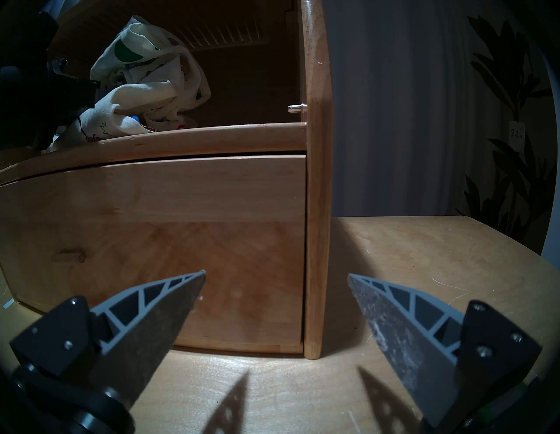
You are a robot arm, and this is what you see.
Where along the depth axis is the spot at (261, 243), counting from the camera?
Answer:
5.2 inches.
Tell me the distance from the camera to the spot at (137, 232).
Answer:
5.2 inches.
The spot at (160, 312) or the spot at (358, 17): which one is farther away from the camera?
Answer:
The spot at (358, 17).
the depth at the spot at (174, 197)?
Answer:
4.9 inches.
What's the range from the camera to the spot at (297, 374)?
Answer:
5.8 inches.
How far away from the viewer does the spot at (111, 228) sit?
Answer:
5.2 inches.
